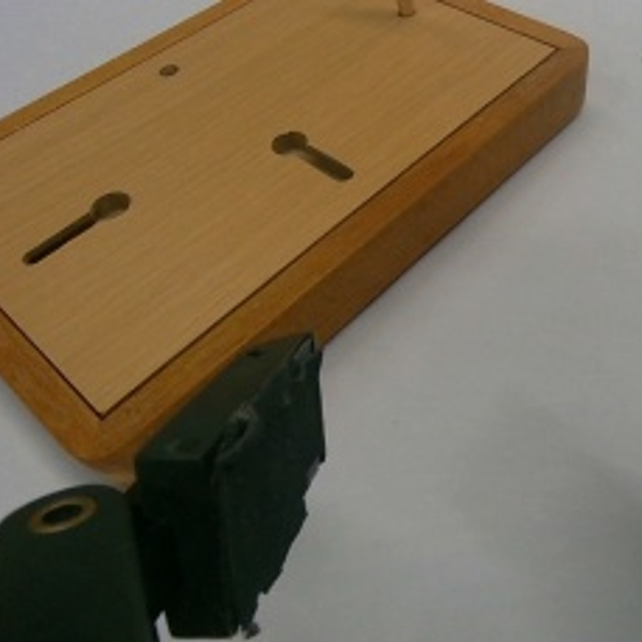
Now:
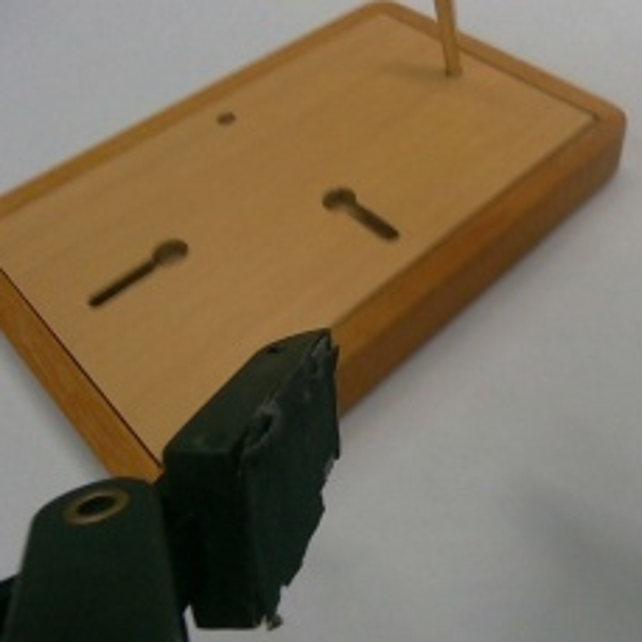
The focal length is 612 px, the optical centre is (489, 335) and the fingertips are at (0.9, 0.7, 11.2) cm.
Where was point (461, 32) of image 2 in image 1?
out of view
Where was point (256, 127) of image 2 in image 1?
[201, 77]
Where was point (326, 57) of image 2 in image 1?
[273, 5]
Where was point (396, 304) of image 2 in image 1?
[353, 241]
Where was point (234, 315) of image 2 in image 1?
[179, 263]
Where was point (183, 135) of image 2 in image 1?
[124, 89]
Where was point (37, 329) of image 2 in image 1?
out of view
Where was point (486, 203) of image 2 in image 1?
[444, 139]
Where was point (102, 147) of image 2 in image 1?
[37, 104]
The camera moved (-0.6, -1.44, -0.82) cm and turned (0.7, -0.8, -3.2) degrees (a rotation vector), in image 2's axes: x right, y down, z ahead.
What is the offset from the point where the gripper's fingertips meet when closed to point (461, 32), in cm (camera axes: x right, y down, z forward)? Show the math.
In image 1: out of view, so can't triangulate
Estimated depth ≈ 22.2 cm
Right of the camera = (x - centre x) * depth / focal length = (461 - 489) * 22.2 / 612 = -1.0 cm
Down from the camera = (y - centre y) * depth / focal length = (32 - 335) * 22.2 / 612 = -11.0 cm
From the fingertips = (right, down, depth) - fingertips = (-1.0, -11.0, 22.2) - (0.9, 0.7, 11.2) = (-1.9, -11.7, 11.0) cm
Between the fingers? no
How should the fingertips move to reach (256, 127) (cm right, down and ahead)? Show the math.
In image 1: (201, 77)
Lens distortion: small
Corrected for the turn = (201, 77) rotated by (-0.7, 0.8, 3.2) degrees = (227, 72)
Shift in y = 72 - 127 = -55 px
Pixels from centre = 72 - 335 = -263 px
Depth = (focal length * move down - pixels from centre * move ahead) / shift = (612 * (-1.44) - (-263) * (-0.82)) / (-55) = (-881.28 - 215.66) / (-55) = -1096.94 / (-55) = 19.9 cm
Right of the camera = (x - centre x) * depth / focal length = (256 - 489) * 19.9 / 612 = -7.6 cm
Down from the camera = (y - centre y) * depth / focal length = (127 - 335) * 19.9 / 612 = -6.8 cm
From the fingertips = (right, down, depth) - fingertips = (-7.6, -6.8, 19.9) - (0.9, 0.7, 11.2) = (-8.5, -7.5, 8.7) cm
Between the fingers? no
